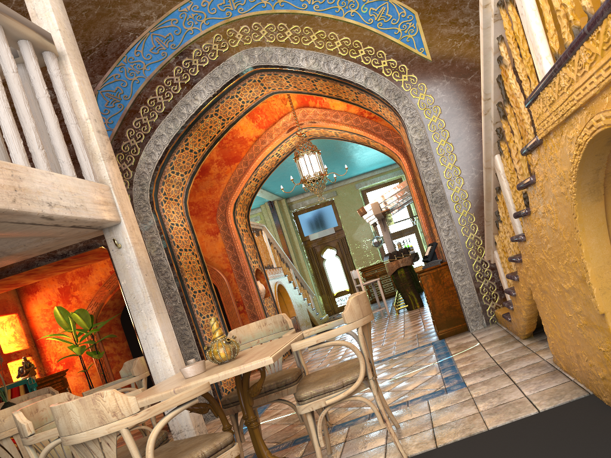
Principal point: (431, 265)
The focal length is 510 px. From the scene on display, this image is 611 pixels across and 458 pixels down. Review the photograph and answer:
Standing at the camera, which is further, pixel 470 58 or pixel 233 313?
pixel 233 313

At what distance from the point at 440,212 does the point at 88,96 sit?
4143 millimetres

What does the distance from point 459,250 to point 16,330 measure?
8.94 metres

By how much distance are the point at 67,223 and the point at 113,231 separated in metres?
0.61

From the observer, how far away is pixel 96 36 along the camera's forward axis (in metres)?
6.82

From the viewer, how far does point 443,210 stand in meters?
7.01

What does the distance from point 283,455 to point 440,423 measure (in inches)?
58.3

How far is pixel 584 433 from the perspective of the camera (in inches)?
119

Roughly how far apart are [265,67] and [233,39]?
57 cm

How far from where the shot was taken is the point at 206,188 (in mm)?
10066

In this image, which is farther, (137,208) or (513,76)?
(137,208)

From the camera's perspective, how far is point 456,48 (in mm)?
7053

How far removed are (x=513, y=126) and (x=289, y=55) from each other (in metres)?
4.43

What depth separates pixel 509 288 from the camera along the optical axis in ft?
18.3

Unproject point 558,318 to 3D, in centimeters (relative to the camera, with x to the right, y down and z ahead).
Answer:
(100, 41, 386)

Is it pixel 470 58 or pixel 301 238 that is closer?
pixel 470 58

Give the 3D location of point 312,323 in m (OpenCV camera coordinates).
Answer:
(-3.44, 1.75, 15.33)

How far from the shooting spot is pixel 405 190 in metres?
12.8

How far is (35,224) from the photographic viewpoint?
3953 mm

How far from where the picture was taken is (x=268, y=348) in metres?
3.64

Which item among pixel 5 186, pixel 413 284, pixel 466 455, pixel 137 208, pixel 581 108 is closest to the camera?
pixel 581 108

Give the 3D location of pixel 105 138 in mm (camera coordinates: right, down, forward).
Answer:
(-3183, -1250, 4987)

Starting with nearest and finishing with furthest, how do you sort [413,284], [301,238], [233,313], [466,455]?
[466,455], [233,313], [413,284], [301,238]
